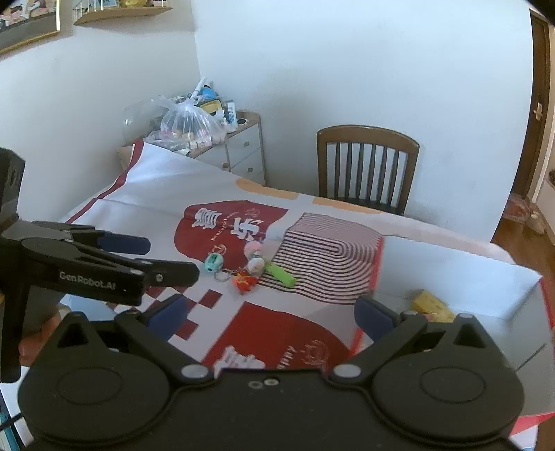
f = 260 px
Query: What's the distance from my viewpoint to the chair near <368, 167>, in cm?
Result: Looks like 112.4 cm.
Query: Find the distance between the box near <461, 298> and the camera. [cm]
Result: Roughly 30.9 cm from the viewpoint.
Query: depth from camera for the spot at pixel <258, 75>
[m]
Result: 1.086 m, roughly.
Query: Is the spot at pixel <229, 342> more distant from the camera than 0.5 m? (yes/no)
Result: no
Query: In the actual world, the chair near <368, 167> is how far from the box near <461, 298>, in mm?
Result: My estimate is 933 mm.
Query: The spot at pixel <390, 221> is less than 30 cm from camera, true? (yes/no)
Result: no
